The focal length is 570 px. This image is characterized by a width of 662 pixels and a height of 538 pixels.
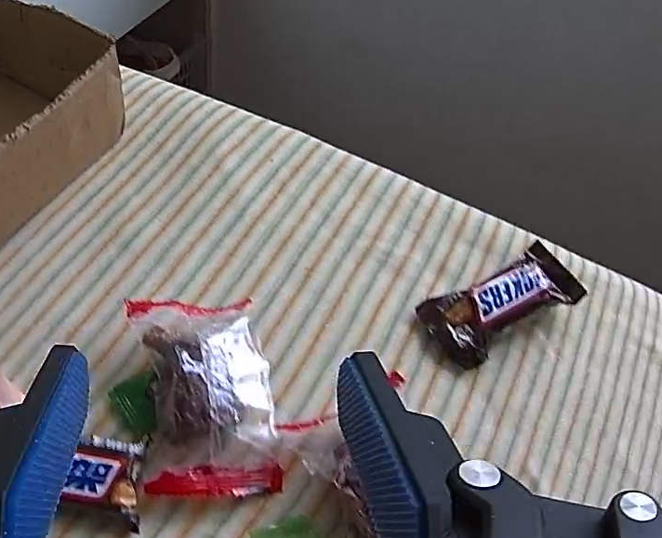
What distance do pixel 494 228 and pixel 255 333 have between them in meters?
0.147

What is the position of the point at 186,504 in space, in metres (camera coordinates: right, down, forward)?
(-0.053, 0.094, 0.208)

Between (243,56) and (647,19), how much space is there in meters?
0.581

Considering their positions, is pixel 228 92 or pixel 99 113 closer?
pixel 99 113

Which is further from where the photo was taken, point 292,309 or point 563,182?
point 563,182

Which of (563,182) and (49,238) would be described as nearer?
(49,238)

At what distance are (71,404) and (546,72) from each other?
0.688m

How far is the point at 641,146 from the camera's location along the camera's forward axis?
657mm

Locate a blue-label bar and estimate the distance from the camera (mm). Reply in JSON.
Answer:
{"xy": [99, 479], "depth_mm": 188}

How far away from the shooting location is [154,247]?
0.890 ft

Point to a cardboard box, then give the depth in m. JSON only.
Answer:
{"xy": [57, 150], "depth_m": 0.252}

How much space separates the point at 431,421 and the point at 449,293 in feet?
0.630

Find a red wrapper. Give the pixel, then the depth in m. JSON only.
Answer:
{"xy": [215, 479], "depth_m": 0.205}

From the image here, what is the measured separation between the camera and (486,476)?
0.270 feet

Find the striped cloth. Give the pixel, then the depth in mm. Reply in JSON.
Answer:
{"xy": [624, 465], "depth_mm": 244}

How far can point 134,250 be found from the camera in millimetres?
269

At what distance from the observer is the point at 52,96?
0.313 m

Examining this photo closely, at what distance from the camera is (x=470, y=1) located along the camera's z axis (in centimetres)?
62.2

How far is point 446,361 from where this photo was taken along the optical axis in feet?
0.864

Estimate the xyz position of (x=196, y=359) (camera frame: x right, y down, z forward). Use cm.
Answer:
(-5.0, 3.5, 21.3)

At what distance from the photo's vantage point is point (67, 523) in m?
0.190
